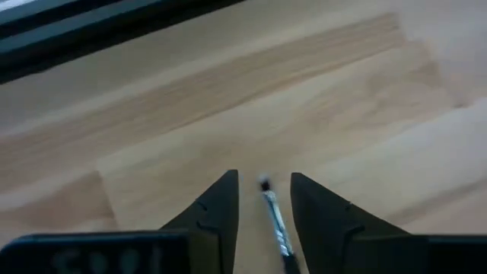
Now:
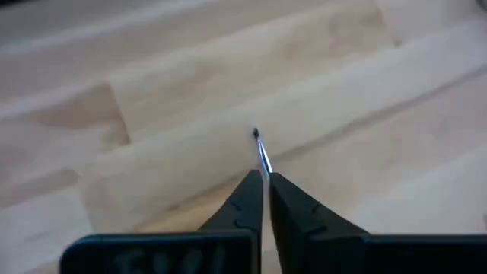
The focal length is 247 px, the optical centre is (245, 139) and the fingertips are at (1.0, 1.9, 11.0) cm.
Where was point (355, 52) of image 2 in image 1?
[406, 117]
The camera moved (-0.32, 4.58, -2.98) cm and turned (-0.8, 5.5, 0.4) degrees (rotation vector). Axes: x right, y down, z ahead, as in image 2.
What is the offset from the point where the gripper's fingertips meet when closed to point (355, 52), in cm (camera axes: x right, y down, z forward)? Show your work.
Match in image 1: (406, 117)
Lens distortion: small
Without the rotation = (406, 117) rotated by (0.8, -5.5, -0.4) degrees = (374, 114)
Shift in y = 114 - 52 = 62 px
Pixels from centre = 114 - 139 = -25 px
Depth = (focal length * move down - pixels from centre * move ahead) / shift = (247 * 4.58 - (-25) * (-2.98)) / 62 = (1131.26 - 74.5) / 62 = 1056.76 / 62 = 17.0 cm
Right of the camera = (x - centre x) * depth / focal length = (355 - 245) * 17.0 / 247 = 7.6 cm
Down from the camera = (y - centre y) * depth / focal length = (52 - 139) * 17.0 / 247 = -6.0 cm
Offset = (right, down, depth) - fingertips = (7.6, -6.0, 17.0) - (1.0, 1.9, 11.0) = (6.6, -7.9, 6.0) cm
Between the fingers? no
